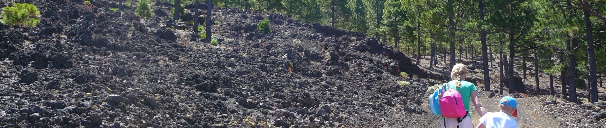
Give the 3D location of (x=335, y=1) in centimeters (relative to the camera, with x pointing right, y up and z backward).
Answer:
(298, 572, -4103)

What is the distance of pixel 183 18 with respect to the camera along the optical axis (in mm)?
27375

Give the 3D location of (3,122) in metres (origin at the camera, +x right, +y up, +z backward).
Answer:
(-4.93, -0.96, -7.40)

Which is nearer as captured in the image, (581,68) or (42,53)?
(42,53)

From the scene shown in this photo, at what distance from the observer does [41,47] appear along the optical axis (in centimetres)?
1324

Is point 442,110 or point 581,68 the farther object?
point 581,68

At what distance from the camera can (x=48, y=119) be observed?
7.84m

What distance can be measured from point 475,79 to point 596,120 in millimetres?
19740

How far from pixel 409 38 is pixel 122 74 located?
2438 cm

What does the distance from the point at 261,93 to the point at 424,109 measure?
5521 millimetres

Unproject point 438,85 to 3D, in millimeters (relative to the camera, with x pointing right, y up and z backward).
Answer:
(6029, -956, -19984)

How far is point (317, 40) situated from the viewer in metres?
25.7

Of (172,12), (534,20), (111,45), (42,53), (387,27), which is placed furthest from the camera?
(387,27)

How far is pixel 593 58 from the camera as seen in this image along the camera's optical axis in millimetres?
15258

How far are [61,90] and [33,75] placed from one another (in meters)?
1.10

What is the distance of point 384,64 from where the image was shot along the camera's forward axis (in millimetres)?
23453

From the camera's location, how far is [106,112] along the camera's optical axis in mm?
8688

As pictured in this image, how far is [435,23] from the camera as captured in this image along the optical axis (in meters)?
22.5

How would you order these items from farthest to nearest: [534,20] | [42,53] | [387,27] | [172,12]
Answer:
[387,27]
[172,12]
[534,20]
[42,53]

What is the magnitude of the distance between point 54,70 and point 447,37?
17.3 metres

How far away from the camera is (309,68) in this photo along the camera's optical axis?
18.4 metres

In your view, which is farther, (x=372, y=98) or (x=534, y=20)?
(x=534, y=20)

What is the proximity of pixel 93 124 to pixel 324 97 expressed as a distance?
24.2ft
